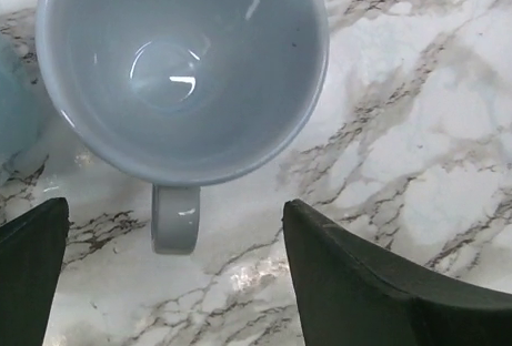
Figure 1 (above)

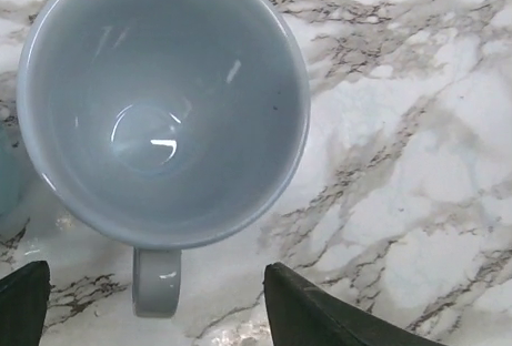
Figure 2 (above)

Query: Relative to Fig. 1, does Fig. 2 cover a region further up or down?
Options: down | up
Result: up
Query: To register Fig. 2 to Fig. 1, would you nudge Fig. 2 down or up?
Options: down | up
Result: up
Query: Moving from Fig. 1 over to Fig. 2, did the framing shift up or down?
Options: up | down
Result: up
